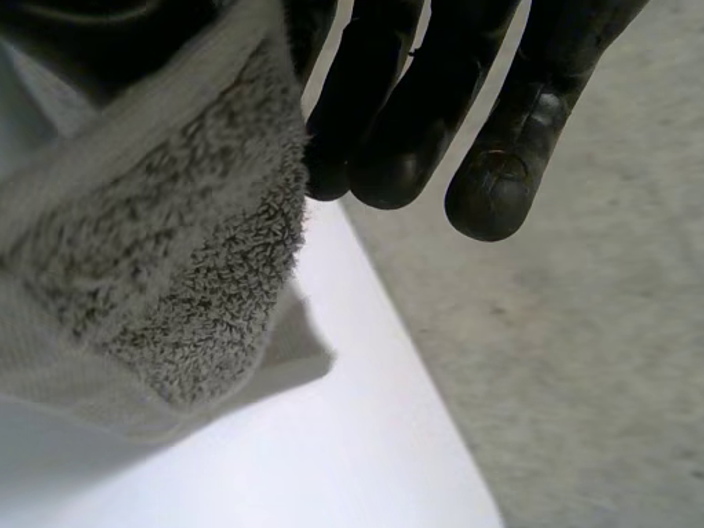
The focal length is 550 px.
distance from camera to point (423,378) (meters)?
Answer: 0.644 m
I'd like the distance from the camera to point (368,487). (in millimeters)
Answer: 417 mm
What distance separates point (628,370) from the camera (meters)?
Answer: 0.588 m
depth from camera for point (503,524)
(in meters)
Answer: 0.654 m
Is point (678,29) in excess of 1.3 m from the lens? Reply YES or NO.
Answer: NO
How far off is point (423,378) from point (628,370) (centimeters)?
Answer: 21.5 cm
